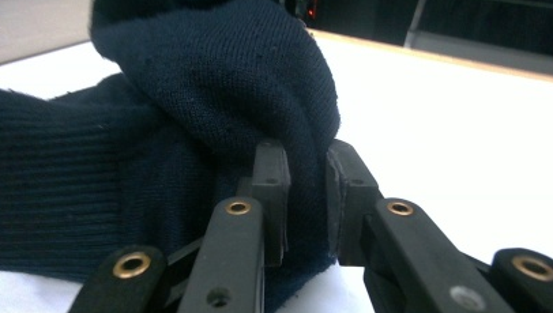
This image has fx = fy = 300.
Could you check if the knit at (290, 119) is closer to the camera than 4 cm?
no
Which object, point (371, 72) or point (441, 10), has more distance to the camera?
point (441, 10)
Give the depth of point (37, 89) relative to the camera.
30.6 cm
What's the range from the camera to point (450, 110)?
29.3 cm
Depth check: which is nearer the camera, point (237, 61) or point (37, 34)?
point (237, 61)
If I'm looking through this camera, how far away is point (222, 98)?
10.4 cm
